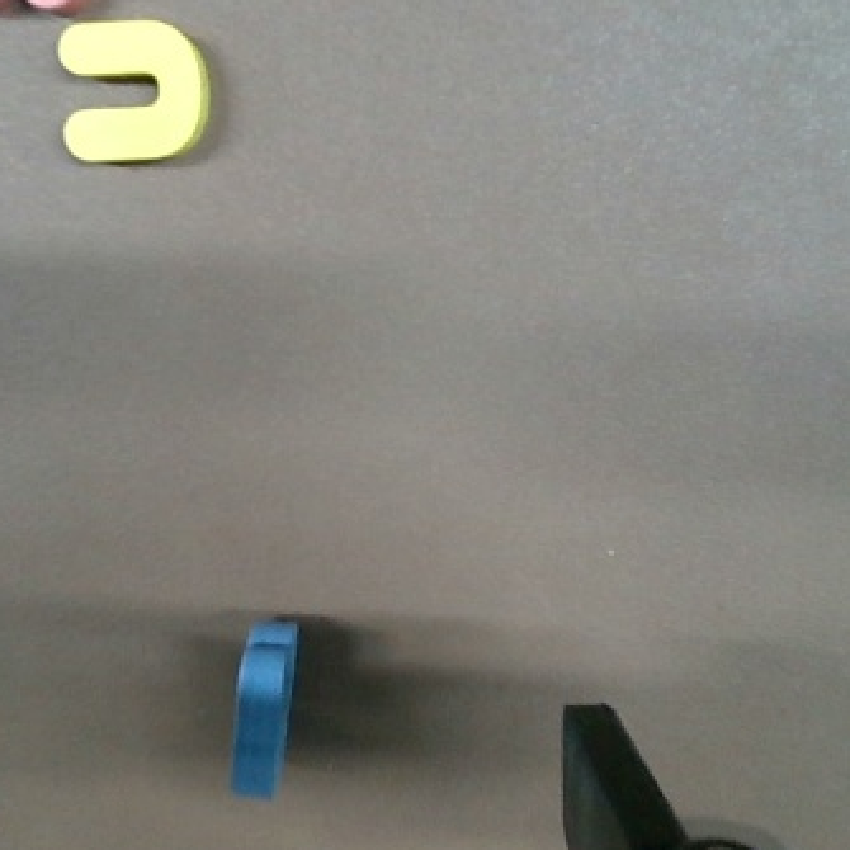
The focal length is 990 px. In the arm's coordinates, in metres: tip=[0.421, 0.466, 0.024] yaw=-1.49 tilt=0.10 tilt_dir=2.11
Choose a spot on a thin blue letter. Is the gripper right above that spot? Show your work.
Thin blue letter: at (267, 701)
Going straight down, the gripper lands at: (282, 699)
Error right in the image ≈ -0.003 m
Error up in the image ≈ -0.001 m
Image right, in the arm's axes = (cos(yaw), sin(yaw)) = (cos(-1.49), sin(-1.49)) = (0.081, -0.997)
Image up, in the arm's axes = (-sin(yaw), cos(yaw)) = (0.997, 0.081)
Move = error right * image right + error up * image up = -0.003 * (0.081, -0.997) + (-0.001) * (0.997, 0.081) = (-0.001, 0.003) m
New position = tip + move = (0.421, 0.466) + (-0.001, 0.003) = (0.420, 0.469) m
Distance to move = sqrt((-0.001)^2 + 0.003^2) = 0.003 m
Lined up (within 0.02 m)? 0.003 < 0.02, so yes
